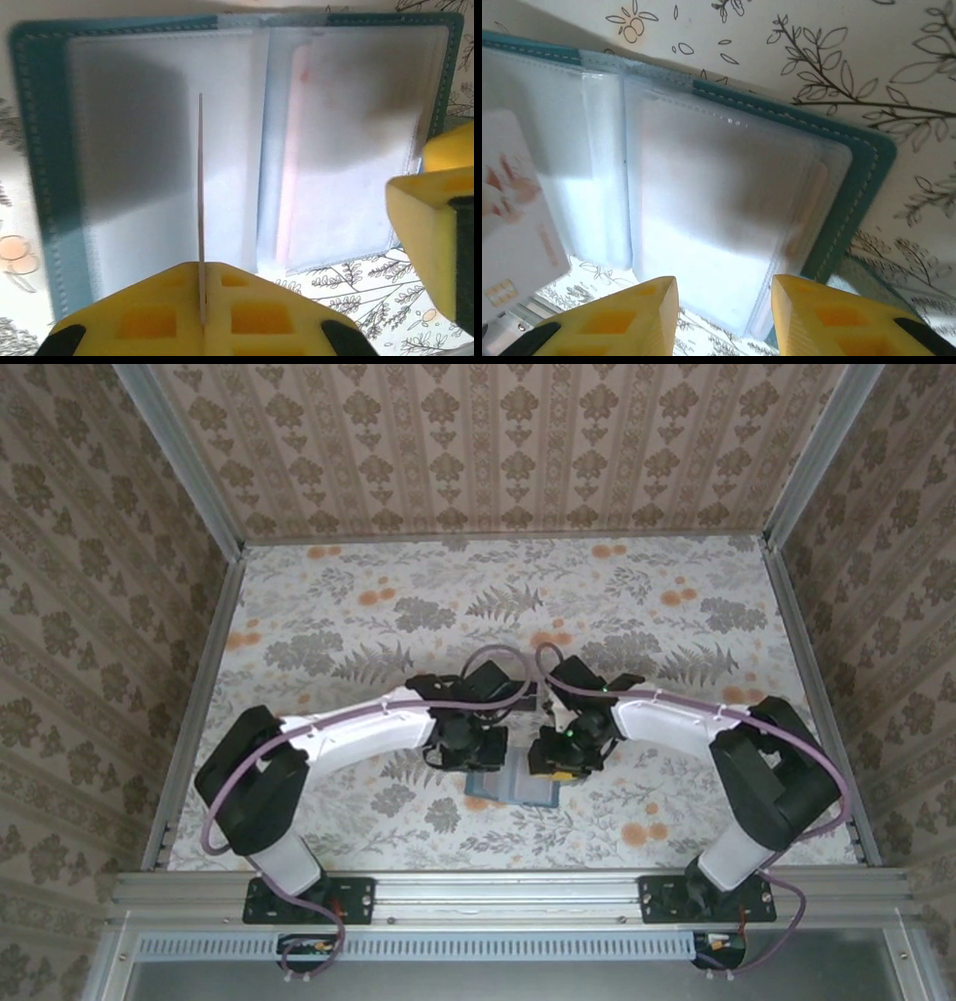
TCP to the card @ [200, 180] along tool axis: 4.4cm
